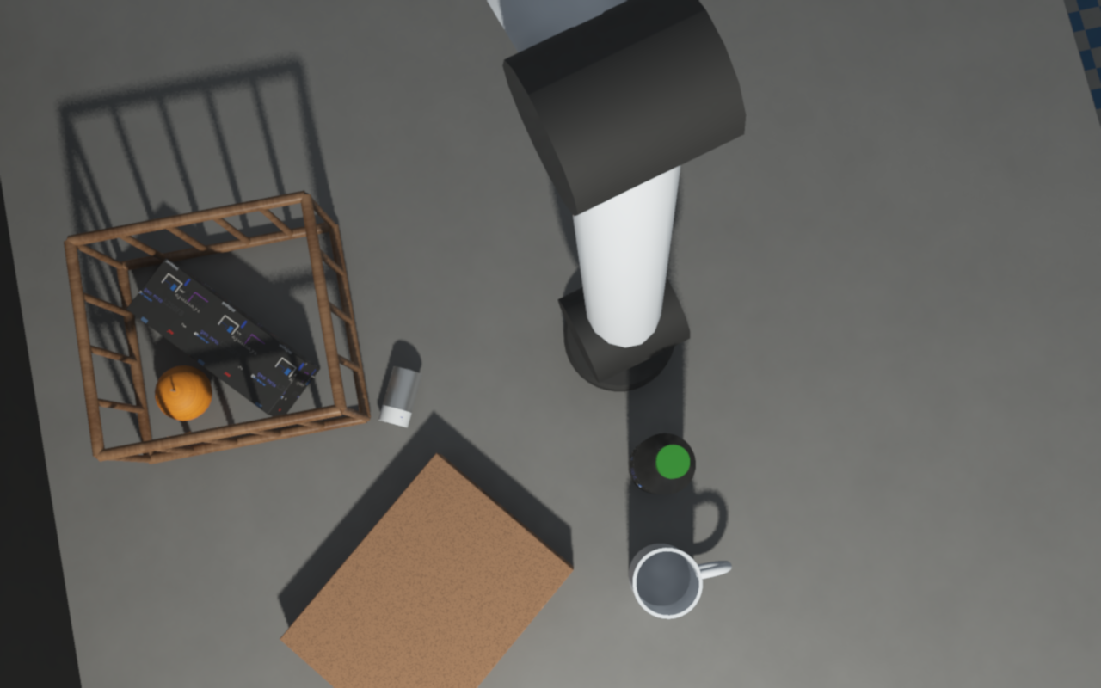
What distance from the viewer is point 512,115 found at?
1299 millimetres

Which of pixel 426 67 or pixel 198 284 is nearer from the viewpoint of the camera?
pixel 198 284

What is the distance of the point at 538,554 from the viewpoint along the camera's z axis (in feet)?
3.899

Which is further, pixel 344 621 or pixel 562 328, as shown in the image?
pixel 562 328

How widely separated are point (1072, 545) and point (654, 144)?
0.877 metres

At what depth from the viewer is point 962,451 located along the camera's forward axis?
48.77 inches

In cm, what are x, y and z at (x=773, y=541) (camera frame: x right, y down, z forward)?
(24.2, 21.4, 123.1)

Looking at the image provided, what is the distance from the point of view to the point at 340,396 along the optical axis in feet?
3.661

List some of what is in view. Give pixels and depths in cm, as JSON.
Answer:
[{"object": "box", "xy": [223, 339], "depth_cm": 120.7}, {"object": "mug", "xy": [669, 580], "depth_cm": 122.5}]

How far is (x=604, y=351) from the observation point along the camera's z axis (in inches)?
42.57

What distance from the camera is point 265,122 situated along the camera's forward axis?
1.304 meters

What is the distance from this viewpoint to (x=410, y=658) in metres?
1.178

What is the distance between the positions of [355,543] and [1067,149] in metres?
0.909

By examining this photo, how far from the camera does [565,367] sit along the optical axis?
1261mm

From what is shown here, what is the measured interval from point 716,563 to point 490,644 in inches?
9.86

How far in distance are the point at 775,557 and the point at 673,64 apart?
0.777m

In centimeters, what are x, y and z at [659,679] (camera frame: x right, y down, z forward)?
(11.7, 36.0, 121.6)

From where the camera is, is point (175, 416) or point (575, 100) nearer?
point (575, 100)
